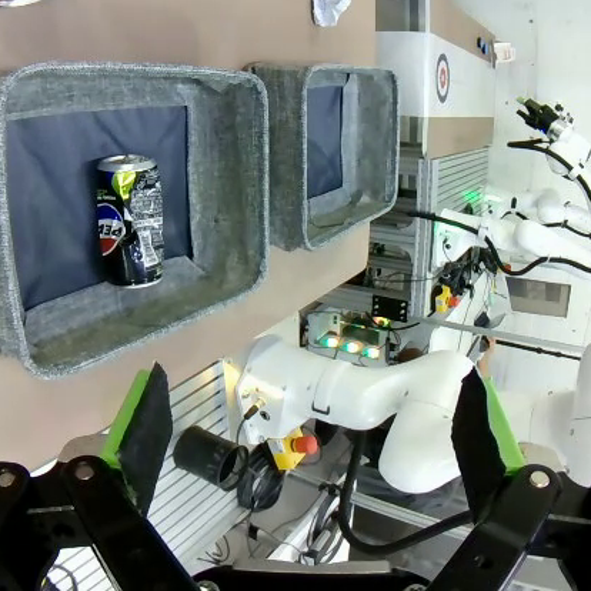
What is the true length of the can, not its size in pixels? No need to be exact. Answer in a sentence. From one end to the other, the can is roughly 114 millimeters.
i need the depth for the can
No need to be exact. Answer in a sentence. Relative to the camera, the can sits at a depth of 432 millimeters.
With the gripper opened to 30 millimeters, will the can fit between the fingers? no
